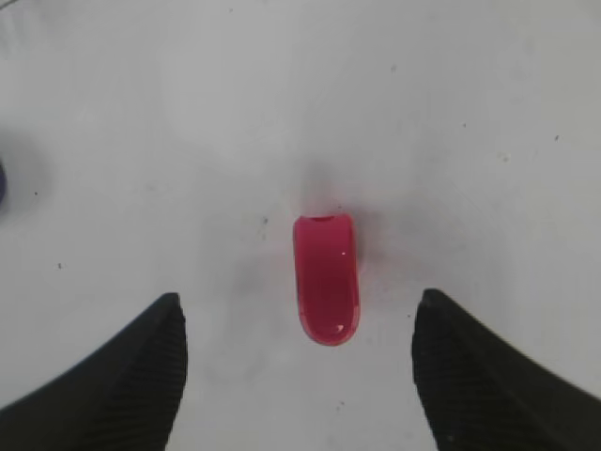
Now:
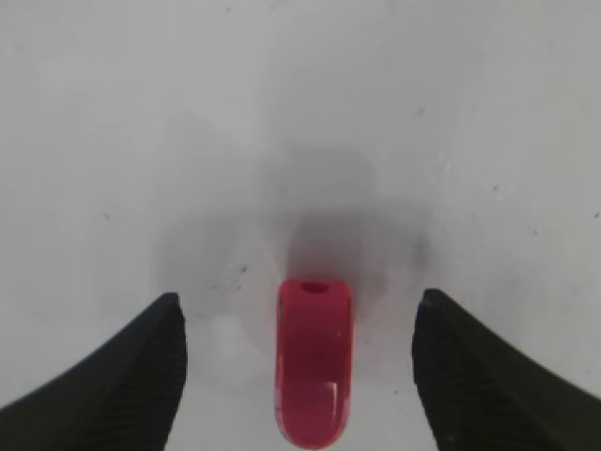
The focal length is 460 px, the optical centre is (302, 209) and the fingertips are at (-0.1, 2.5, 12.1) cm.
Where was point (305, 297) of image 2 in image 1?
[315, 225]
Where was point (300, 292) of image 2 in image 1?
[311, 223]
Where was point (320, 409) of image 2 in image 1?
[335, 310]
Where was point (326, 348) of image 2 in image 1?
[334, 265]
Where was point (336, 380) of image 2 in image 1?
[345, 286]
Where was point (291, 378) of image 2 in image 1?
[309, 287]
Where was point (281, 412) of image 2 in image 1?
[304, 314]
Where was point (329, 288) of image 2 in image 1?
[334, 218]
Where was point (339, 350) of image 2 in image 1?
[345, 263]
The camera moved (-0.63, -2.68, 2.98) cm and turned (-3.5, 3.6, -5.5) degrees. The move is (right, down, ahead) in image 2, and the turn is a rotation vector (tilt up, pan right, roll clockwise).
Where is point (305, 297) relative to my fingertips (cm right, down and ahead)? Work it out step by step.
Match in image 1: (315, 225)
Lens distortion: small
Without the rotation = (315, 225) rotated by (3.5, -3.6, 5.5) degrees = (286, 197)
Parallax in y = 197 − 297 = -100 px
Pixels from centre = 197 − 209 = -12 px
Depth = (focal length × move down − pixels from centre × move ahead) / parallax = (460 × (-2.68) − (-12) × 2.98) / (-100) = (-1232.8 − (-35.76)) / (-100) = -1197.04 / (-100) = 12.0 cm
Right of the camera = (x − centre x) × depth / focal length = (305 − 302) × 12.0 / 460 = 0.1 cm
Down from the camera = (y − centre y) × depth / focal length = (297 − 209) × 12.0 / 460 = 2.3 cm
Offset = (right, down, depth) − fingertips = (0.1, 2.3, 12.0) − (-0.1, 2.5, 12.1) = (0.2, -0.2, -0.1) cm
If I closed now, would that point be between the fingertips? yes
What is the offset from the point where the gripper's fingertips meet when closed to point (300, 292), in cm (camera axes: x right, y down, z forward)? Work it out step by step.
Match in image 1: (311, 223)
Lens distortion: small
Without the rotation = (311, 223) rotated by (3.5, -3.6, 5.5) degrees = (282, 194)
Parallax in y = 194 − 292 = -98 px
Pixels from centre = 194 − 209 = -15 px
Depth = (focal length × move down − pixels from centre × move ahead) / parallax = (460 × (-2.68) − (-15) × 2.98) / (-98) = (-1232.8 − (-44.7)) / (-98) = -1188.1 / (-98) = 12.1 cm
Right of the camera = (x − centre x) × depth / focal length = (300 − 302) × 12.1 / 460 = -0.1 cm
Down from the camera = (y − centre y) × depth / focal length = (292 − 209) × 12.1 / 460 = 2.2 cm
Offset = (right, down, depth) − fingertips = (-0.1, 2.2, 12.1) − (-0.1, 2.5, 12.1) = (0.0, -0.3, 0.0) cm
If I closed now, would that point be between the fingertips? yes
